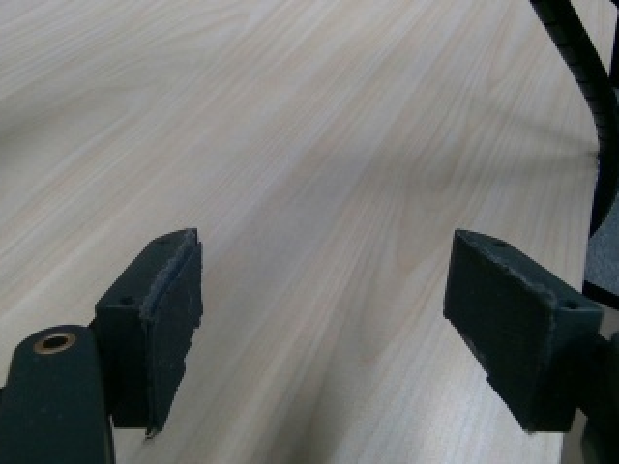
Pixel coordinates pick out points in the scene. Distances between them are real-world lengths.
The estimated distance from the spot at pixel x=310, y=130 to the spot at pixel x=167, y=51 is 0.109 metres.
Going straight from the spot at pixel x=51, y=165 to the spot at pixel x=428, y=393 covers 0.189 metres.
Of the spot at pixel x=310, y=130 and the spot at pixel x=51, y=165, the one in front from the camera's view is the spot at pixel x=51, y=165.
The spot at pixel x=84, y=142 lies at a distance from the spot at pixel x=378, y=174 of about 0.146 metres.
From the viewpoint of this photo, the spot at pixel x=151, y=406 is 0.070 metres away.
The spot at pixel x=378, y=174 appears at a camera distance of 0.209 metres.
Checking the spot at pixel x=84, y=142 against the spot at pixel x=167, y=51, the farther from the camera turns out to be the spot at pixel x=167, y=51.
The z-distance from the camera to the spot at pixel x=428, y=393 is 0.148 metres.
